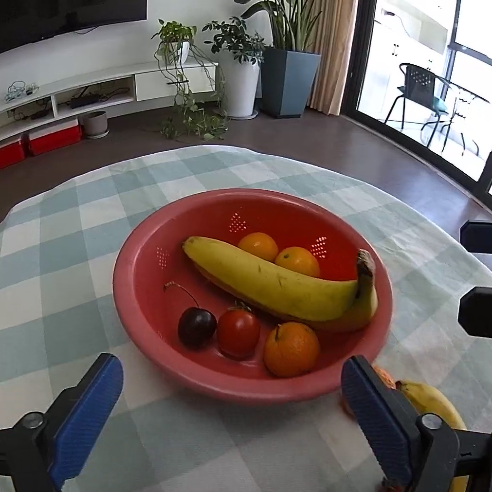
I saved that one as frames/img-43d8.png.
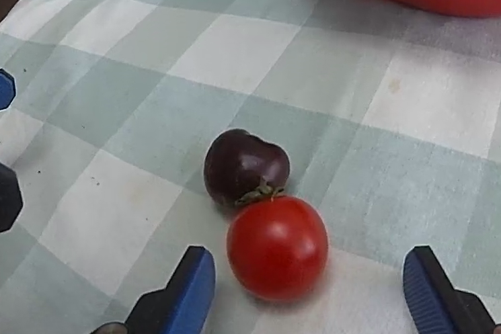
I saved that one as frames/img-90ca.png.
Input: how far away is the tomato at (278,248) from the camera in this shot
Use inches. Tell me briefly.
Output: Maybe 4.5 inches.
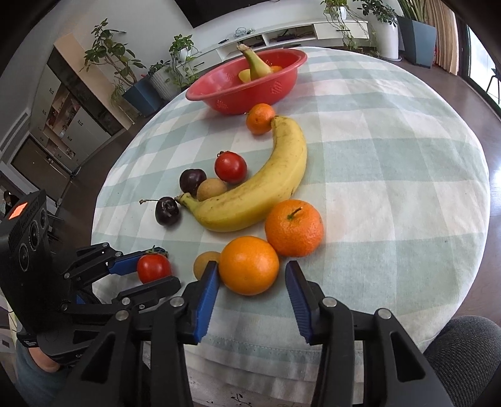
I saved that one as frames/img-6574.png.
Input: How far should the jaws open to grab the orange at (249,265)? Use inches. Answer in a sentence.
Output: That'd be about 1.4 inches.
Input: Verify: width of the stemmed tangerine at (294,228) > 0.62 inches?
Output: yes
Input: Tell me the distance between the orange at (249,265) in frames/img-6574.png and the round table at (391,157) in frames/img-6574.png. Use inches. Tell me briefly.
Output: Estimated: 6.2 inches.
